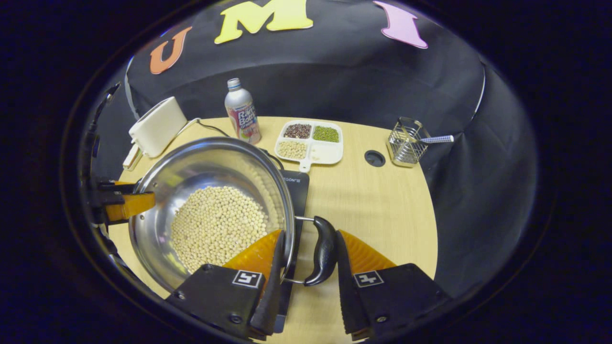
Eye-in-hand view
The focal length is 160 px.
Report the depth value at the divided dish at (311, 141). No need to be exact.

The estimated depth of the divided dish at (311, 141) from the camera is 36 cm.

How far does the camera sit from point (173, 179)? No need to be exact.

By my estimate, point (173, 179) is 19 cm from the camera.

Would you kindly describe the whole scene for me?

A light wooden table stands in front of a dark cloth backdrop decorated with large colourful letters. On the table are a metal pan holding many pale round beans, a bottle, a white sectioned dish with different beans or grains, and a wire container holding a utensil. Black and orange gripper parts reach into the view, close to the pan and its handle.

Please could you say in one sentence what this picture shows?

It shows a wide-angle view of black and orange grippers at a metal pan of pale beans on a wooden table, with a few other items behind it.

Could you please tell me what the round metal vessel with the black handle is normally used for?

Cooking food

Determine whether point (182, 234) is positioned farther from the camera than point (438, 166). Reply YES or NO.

NO.

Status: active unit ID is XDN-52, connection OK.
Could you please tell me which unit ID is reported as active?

XDN-52

